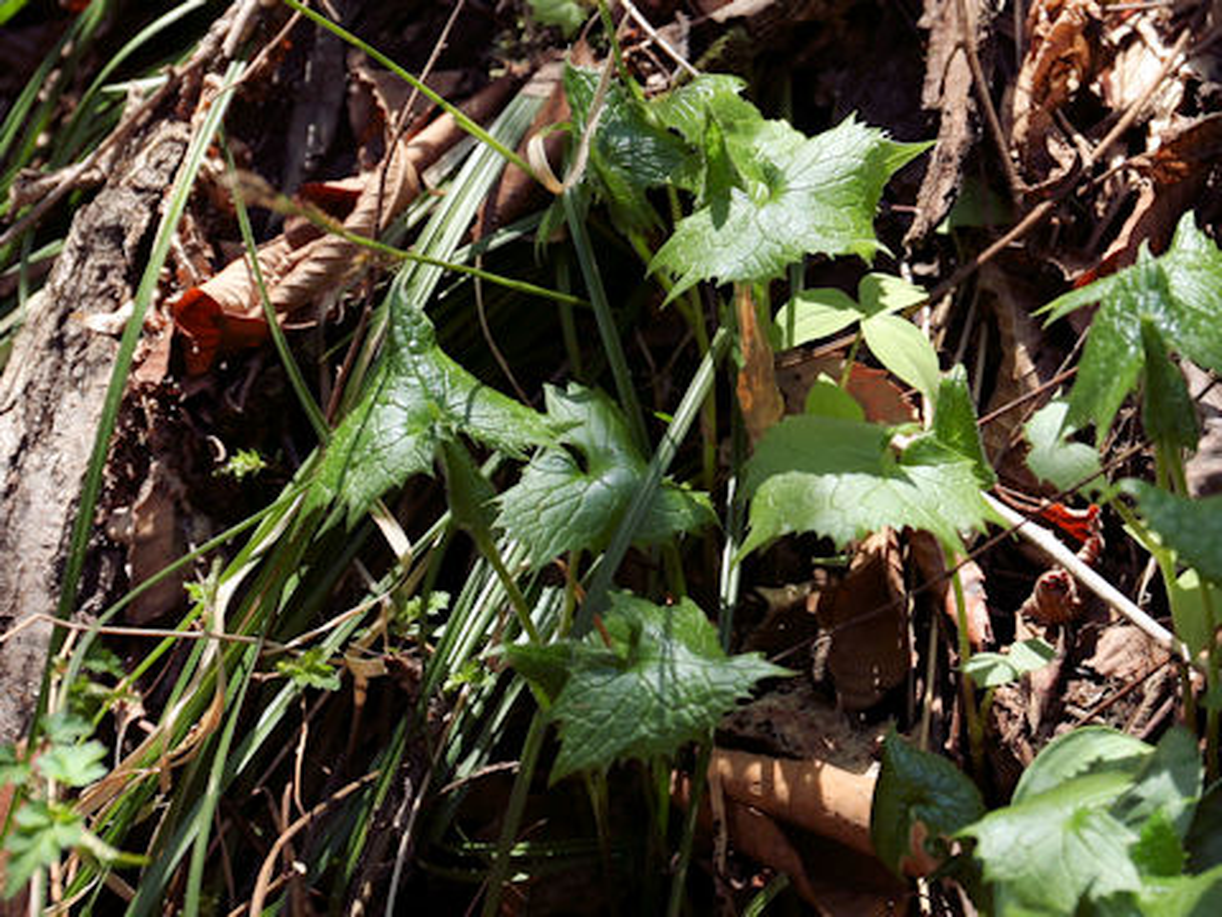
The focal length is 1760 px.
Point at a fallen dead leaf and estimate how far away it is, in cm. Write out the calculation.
Location: (314, 245)
Edge pixels: (184, 350), (515, 80)
Apparent size = sqrt((515 - 184)^2 + (350 - 80)^2) = 427 px
True size: about 16.1 cm
Depth = focal length * true size / apparent size = 1760 * 16.1 / 427 = 66.4 cm
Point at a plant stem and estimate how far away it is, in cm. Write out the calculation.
Location: (963, 671)
Edge pixels: (945, 546), (978, 775)
Apparent size = sqrt((978 - 945)^2 + (775 - 546)^2) = 231 px
True size: about 7.2 cm
Depth = focal length * true size / apparent size = 1760 * 7.2 / 231 = 54.9 cm
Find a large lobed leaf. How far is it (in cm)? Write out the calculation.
Location: (640, 683)
Edge pixels: (553, 704), (785, 671)
Apparent size = sqrt((785 - 553)^2 + (704 - 671)^2) = 234 px
True size: about 6.5 cm
Depth = focal length * true size / apparent size = 1760 * 6.5 / 234 = 48.9 cm
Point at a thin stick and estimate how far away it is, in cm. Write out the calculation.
Location: (1070, 187)
Edge pixels: (935, 301), (1187, 31)
Apparent size = sqrt((1187 - 935)^2 + (301 - 31)^2) = 369 px
True size: about 13.0 cm
Depth = focal length * true size / apparent size = 1760 * 13.0 / 369 = 62.0 cm
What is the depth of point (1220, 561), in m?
0.437
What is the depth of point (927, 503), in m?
0.493
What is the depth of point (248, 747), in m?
0.583
